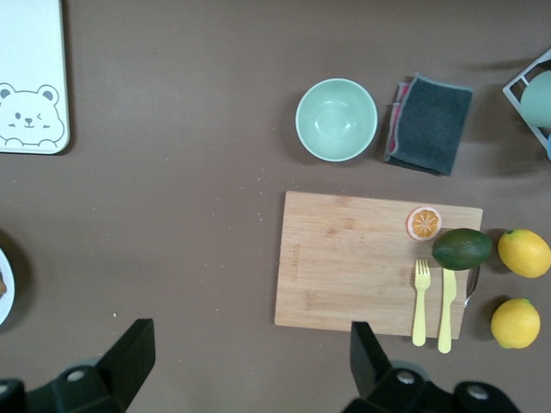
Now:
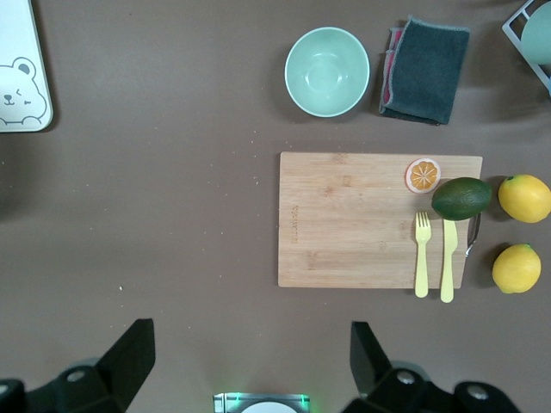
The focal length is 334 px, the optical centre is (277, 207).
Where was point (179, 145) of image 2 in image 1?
[188, 177]
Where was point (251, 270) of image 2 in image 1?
[248, 306]
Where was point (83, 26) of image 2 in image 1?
[108, 60]
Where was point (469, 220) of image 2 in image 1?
[469, 271]
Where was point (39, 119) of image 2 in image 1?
[55, 142]
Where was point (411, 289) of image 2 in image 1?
[409, 337]
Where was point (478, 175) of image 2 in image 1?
[478, 227]
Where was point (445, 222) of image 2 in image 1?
[445, 271]
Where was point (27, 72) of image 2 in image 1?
[50, 99]
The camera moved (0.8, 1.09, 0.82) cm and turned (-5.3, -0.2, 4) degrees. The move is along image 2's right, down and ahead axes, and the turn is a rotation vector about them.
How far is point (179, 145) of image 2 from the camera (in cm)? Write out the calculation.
In image 1: (188, 177)
Lens distortion: small
Corrected for the turn = (188, 177) rotated by (5.3, 0.2, -4) degrees = (185, 152)
Disparity in y = 152 - 145 = 7 px, too small to triangulate
Depth by eye ~ 54.8 cm
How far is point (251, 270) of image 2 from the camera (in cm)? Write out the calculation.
In image 1: (248, 306)
Lens distortion: small
Corrected for the turn = (248, 306) rotated by (5.3, 0.2, -4) degrees = (256, 275)
Disparity in x = 256 - 251 = 5 px, too small to triangulate
Depth by eye ~ 60.2 cm
